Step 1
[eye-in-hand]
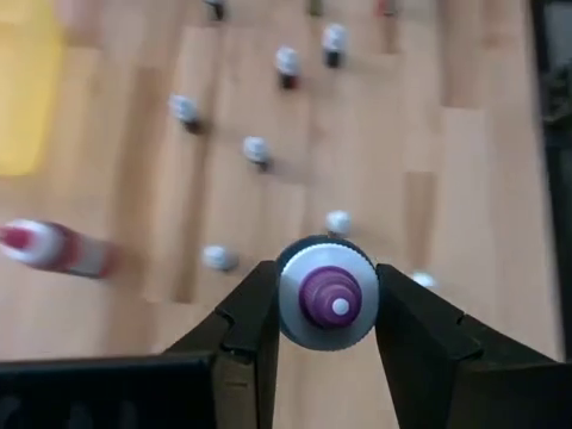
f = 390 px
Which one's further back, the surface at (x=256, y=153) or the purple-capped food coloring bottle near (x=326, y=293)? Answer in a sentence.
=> The surface at (x=256, y=153) is the more distant one.
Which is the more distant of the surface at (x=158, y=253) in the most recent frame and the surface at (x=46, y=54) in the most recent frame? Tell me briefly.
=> Farther: the surface at (x=46, y=54) in the most recent frame
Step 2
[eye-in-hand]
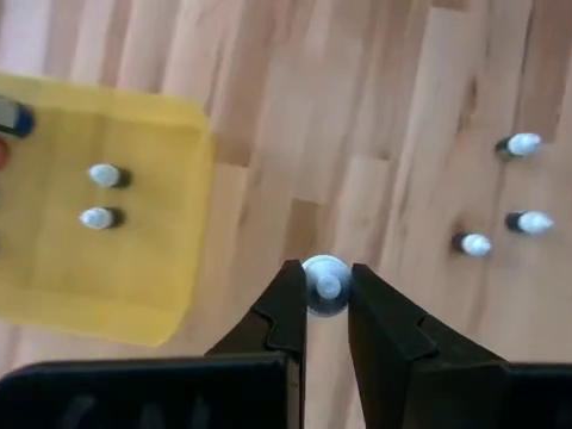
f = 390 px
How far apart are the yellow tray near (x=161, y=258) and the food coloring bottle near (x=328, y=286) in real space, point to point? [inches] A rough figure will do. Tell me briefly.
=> approx 11 inches
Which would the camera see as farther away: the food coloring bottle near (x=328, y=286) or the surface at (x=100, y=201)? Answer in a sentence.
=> The surface at (x=100, y=201) is the farther one.
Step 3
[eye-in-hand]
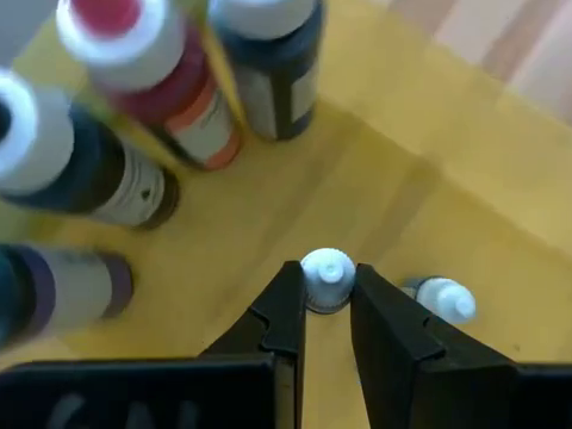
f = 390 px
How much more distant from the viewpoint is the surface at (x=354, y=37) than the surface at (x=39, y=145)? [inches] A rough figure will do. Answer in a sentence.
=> The surface at (x=354, y=37) sits 4 inches further back.
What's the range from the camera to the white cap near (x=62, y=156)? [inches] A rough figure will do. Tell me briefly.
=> 4 inches.
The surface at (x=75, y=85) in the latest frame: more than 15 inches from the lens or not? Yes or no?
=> no
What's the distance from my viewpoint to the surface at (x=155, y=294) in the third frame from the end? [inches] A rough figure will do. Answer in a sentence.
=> It's 13 inches away.
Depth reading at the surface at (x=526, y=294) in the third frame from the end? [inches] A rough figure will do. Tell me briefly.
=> 13 inches, roughly.
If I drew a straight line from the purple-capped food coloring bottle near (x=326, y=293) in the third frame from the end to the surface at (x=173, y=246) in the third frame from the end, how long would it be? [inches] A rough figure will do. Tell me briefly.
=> Roughly 11 inches.
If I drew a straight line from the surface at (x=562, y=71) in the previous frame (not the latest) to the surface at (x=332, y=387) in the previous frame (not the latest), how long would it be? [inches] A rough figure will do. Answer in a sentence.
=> My estimate is 14 inches.
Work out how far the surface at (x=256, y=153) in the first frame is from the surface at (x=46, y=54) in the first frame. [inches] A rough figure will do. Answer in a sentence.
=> The distance is about 10 inches.
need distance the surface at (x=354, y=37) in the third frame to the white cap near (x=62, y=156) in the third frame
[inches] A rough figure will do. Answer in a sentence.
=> It's about 6 inches.
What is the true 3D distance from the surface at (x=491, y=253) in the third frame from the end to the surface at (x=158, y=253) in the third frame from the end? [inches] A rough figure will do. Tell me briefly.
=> approx 12 inches
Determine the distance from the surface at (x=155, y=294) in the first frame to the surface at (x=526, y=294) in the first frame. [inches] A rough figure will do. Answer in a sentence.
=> My estimate is 13 inches.
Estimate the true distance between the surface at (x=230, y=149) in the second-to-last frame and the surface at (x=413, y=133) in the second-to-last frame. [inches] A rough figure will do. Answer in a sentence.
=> It's about 6 inches.
